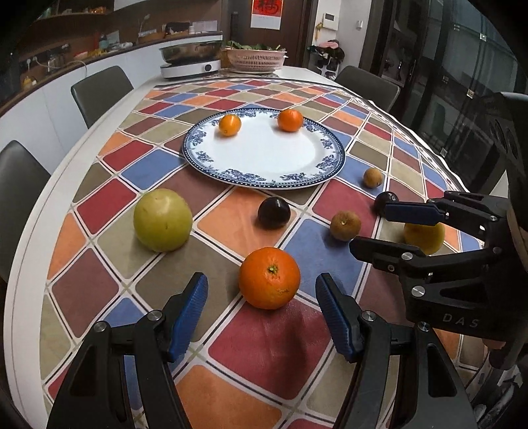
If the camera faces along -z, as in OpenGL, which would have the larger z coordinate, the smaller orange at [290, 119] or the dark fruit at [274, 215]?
the dark fruit
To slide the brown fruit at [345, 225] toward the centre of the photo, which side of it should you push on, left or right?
right
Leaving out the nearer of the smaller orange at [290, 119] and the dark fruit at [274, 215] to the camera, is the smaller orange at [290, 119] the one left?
yes
